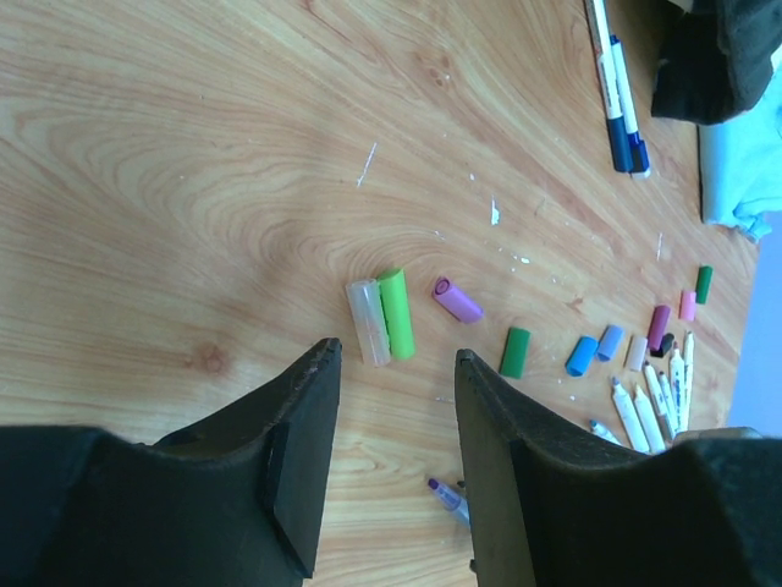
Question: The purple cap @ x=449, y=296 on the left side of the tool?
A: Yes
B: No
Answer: B

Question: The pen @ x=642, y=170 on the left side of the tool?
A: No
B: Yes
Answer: A

